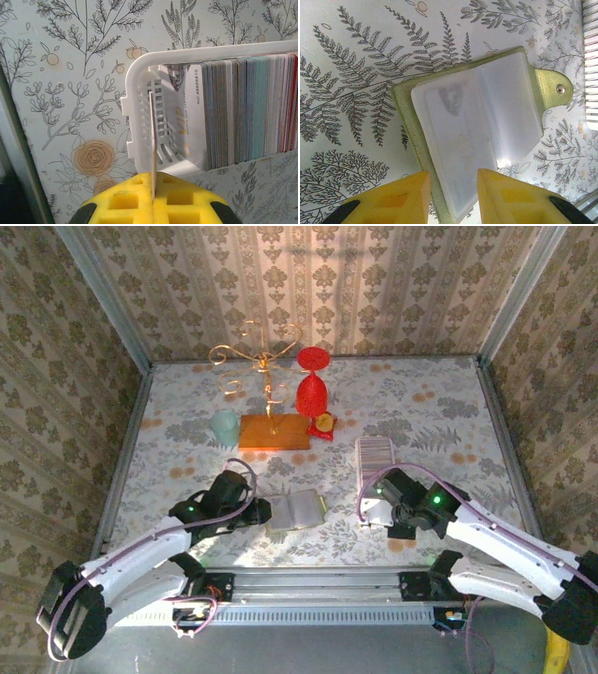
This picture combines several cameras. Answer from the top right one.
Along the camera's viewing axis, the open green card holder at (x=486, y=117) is 15.3 centimetres out.
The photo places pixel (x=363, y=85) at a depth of 12.1 centimetres.
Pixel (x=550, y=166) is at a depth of 22.4 centimetres.
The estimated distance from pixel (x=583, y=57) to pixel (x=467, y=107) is 22.5 centimetres.
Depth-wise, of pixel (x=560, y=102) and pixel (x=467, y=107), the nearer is pixel (x=467, y=107).
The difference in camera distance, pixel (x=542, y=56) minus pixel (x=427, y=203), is 12.6 centimetres.
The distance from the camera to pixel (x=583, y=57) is 25.5 centimetres.
